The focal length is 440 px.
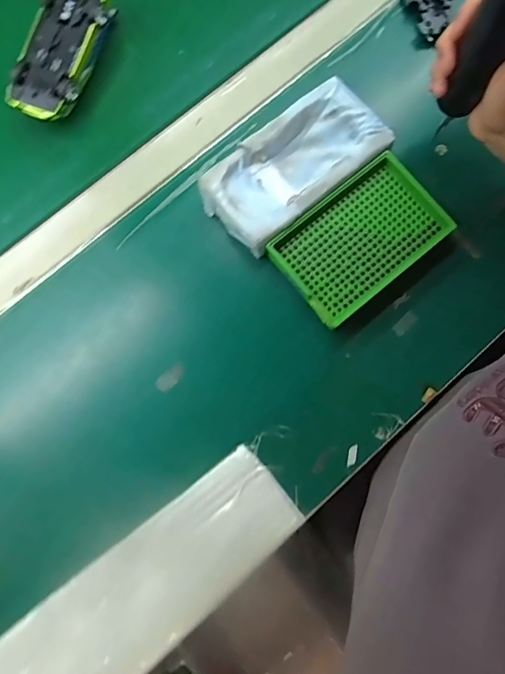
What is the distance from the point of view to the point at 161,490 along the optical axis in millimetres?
648

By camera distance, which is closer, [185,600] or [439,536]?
[439,536]

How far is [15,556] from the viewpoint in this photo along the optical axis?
551mm

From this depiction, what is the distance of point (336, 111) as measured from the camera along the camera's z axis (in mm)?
372

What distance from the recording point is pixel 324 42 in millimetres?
405

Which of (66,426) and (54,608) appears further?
(66,426)

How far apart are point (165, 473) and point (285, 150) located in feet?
1.547

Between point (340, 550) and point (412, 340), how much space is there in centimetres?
25.9

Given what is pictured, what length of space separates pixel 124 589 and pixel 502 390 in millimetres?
322

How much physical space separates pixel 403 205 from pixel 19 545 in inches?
22.46

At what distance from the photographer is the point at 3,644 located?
374 millimetres

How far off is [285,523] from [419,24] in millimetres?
466

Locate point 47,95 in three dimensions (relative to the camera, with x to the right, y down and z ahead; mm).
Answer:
(-182, -217, 392)

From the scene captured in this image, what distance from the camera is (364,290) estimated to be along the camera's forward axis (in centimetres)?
37.2

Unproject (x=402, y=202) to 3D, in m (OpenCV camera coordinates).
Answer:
(0.133, -0.120, 0.377)

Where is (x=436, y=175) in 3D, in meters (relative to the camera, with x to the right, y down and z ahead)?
(0.173, -0.152, 0.397)

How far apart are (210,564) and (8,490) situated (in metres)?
0.325

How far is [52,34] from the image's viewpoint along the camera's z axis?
389 mm

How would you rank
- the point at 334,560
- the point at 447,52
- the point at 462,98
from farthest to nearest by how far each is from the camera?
the point at 334,560 > the point at 462,98 > the point at 447,52

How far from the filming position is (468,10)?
0.915 ft

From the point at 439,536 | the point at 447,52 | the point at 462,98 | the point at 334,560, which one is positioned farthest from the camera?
the point at 334,560

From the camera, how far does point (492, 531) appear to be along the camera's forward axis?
22.1 centimetres

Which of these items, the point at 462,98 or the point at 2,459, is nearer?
the point at 462,98
